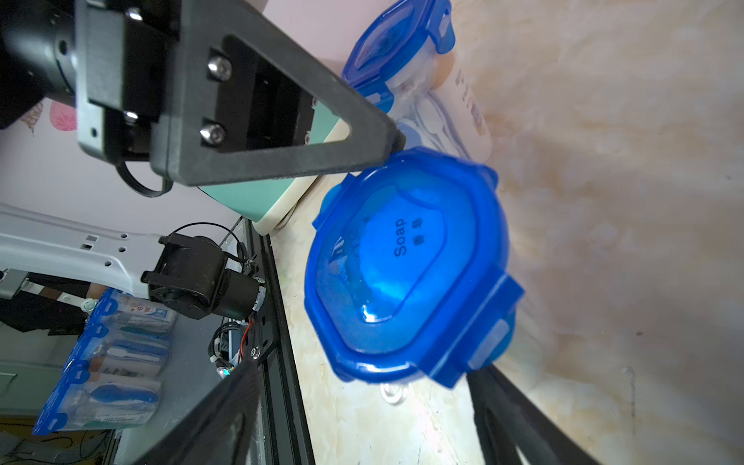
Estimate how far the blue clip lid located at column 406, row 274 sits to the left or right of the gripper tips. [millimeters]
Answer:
Just about 14 mm right.
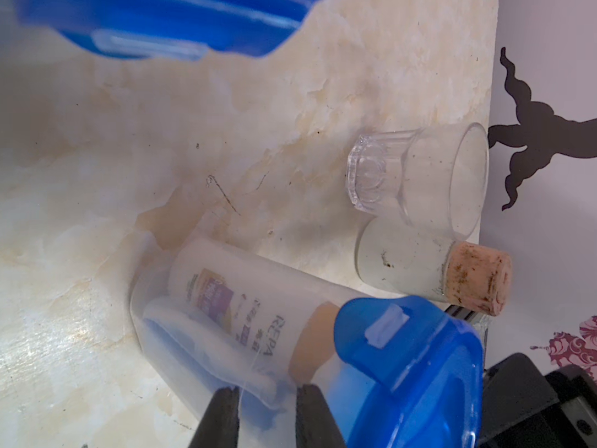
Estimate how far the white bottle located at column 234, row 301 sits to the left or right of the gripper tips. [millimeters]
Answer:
Just about 13 mm left.
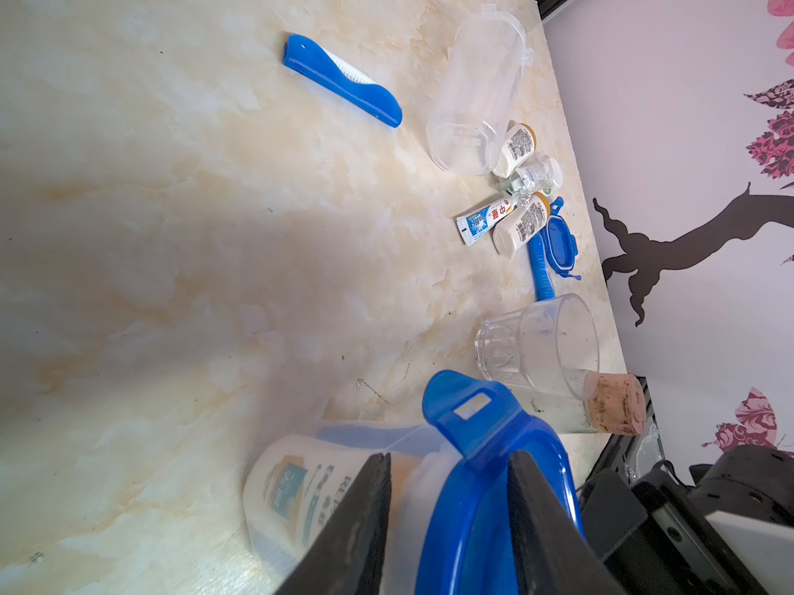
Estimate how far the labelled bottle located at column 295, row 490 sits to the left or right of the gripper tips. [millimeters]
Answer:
Just about 64 mm left.
